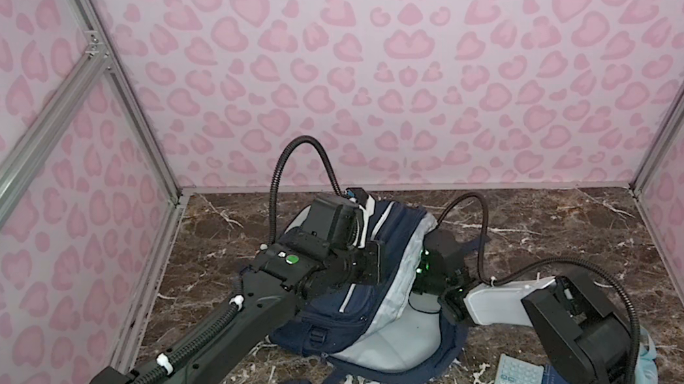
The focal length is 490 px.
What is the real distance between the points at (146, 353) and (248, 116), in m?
0.544
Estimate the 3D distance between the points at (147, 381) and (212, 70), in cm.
75.4
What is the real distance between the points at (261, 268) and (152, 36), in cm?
65.3
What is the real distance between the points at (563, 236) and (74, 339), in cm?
103.1
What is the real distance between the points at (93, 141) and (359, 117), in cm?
54.6
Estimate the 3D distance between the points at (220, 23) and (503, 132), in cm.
65.4
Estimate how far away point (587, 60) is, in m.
1.013
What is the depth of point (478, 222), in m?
1.161
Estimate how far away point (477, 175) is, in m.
1.256
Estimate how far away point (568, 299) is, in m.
0.649
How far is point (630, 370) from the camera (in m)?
0.581
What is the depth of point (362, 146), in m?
1.171
